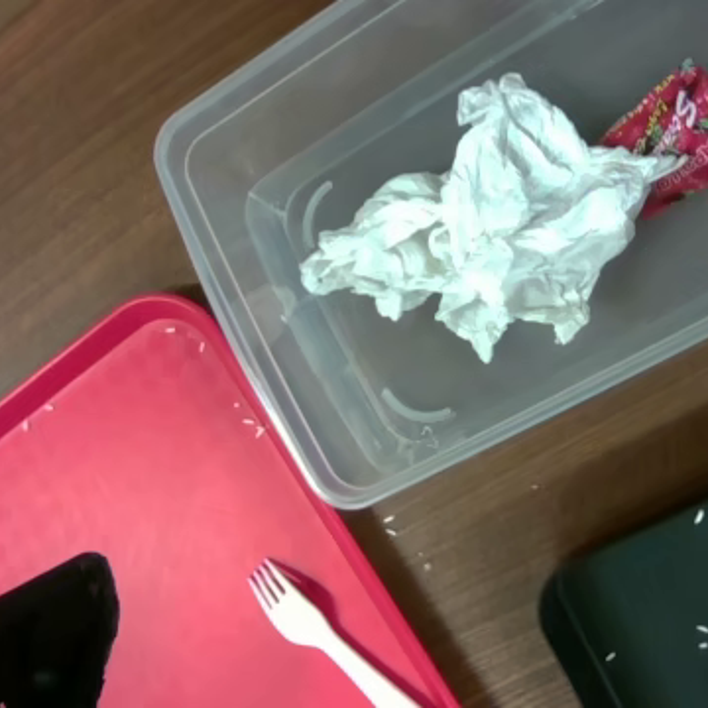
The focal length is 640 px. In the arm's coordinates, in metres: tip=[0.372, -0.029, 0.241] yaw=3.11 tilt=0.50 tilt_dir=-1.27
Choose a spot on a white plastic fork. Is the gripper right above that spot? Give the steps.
White plastic fork: pixel (294, 612)
Going straight down, the gripper lands at: (505, 438)
Offset right in the image ≈ -0.117 m
Offset up in the image ≈ -0.100 m
Image right, in the arm's axes = (cos(yaw), sin(yaw)) = (cos(3.11), sin(3.11)) = (-1.000, 0.032)
Image up, in the arm's axes = (-sin(yaw), cos(yaw)) = (-0.032, -1.000)
Move = offset right × image right + offset up × image up = -0.117 × (-1.000, 0.032) + (-0.100) × (-0.032, -1.000) = (0.120, 0.096) m
New position = tip + move = (0.372, -0.029) + (0.120, 0.096) = (0.492, 0.067) m
Distance to move = √(0.120² + 0.096²) = 0.154 m
Lined up (within 0.02 m)? 0.154 ≥ 0.02, so no
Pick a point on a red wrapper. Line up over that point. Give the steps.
Red wrapper: pixel (687, 120)
Going straight down, the gripper lands at: (505, 438)
Offset right in the image ≈ 0.088 m
Offset up in the image ≈ 0.157 m
Image right, in the arm's axes = (cos(yaw), sin(yaw)) = (cos(3.11), sin(3.11)) = (-1.000, 0.032)
Image up, in the arm's axes = (-sin(yaw), cos(yaw)) = (-0.032, -1.000)
Move = offset right × image right + offset up × image up = 0.088 × (-1.000, 0.032) + 0.157 × (-0.032, -1.000) = (-0.093, -0.154) m
New position = tip + move = (0.372, -0.029) + (-0.093, -0.154) = (0.279, -0.183) m
Distance to move = √((-0.093)² + (-0.154)²) = 0.180 m
Lined up already (within 0.02 m)? 0.180 ≥ 0.02, so no
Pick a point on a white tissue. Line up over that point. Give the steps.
White tissue: pixel (498, 233)
Going straight down, the gripper lands at: (505, 438)
Offset right in the image ≈ -0.002 m
Offset up in the image ≈ 0.101 m
Image right, in the arm's axes = (cos(yaw), sin(yaw)) = (cos(3.11), sin(3.11)) = (-1.000, 0.032)
Image up, in the arm's axes = (-sin(yaw), cos(yaw)) = (-0.032, -1.000)
Move = offset right × image right + offset up × image up = -0.002 × (-1.000, 0.032) + 0.101 × (-0.032, -1.000) = (-0.001, -0.101) m
New position = tip + move = (0.372, -0.029) + (-0.001, -0.101) = (0.371, -0.130) m
Distance to move = √((-0.001)² + (-0.101)²) = 0.101 m
Lined up already (within 0.02 m)? 0.101 ≥ 0.02, so no
